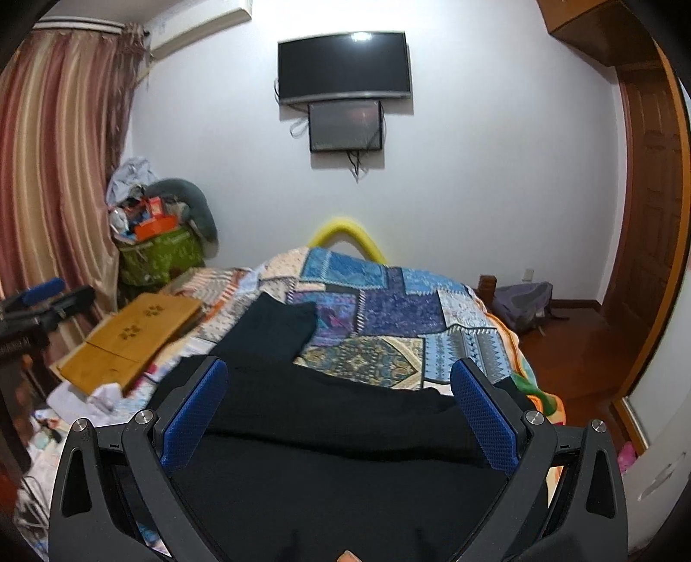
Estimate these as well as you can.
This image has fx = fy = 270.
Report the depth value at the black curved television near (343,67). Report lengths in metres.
1.065 metres.
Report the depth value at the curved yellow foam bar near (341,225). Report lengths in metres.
1.514 metres.
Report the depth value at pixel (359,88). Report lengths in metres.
1.112 metres.
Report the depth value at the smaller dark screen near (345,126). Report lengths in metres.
1.218 metres.
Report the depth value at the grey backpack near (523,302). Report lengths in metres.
1.262 metres.
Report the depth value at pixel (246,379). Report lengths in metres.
0.391 metres.
